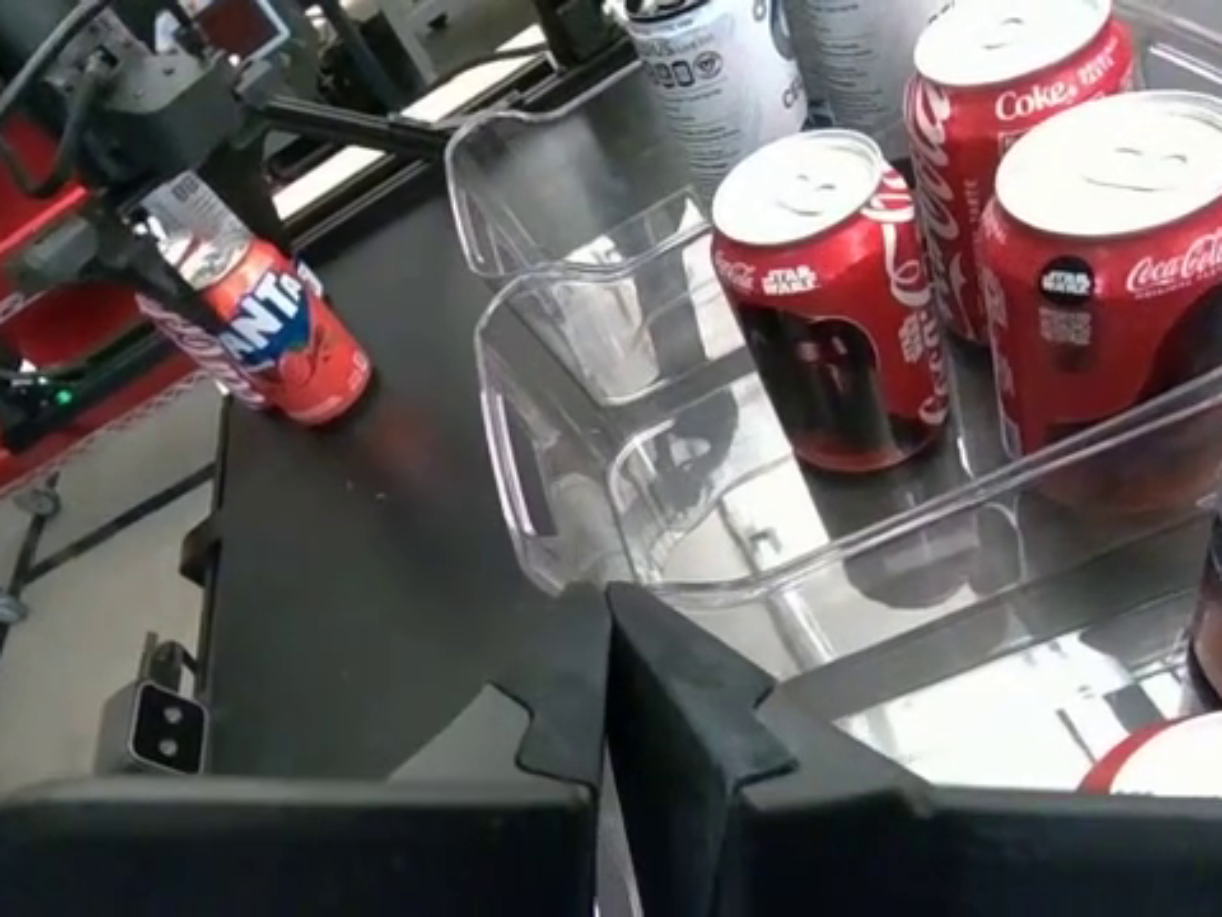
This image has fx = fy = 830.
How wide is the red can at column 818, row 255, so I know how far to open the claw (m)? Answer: 0.062 metres
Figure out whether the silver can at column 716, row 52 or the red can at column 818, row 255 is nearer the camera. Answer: the red can
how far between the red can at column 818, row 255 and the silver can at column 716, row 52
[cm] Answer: 11.0 centimetres
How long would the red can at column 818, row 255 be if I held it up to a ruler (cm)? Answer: 12.7 centimetres
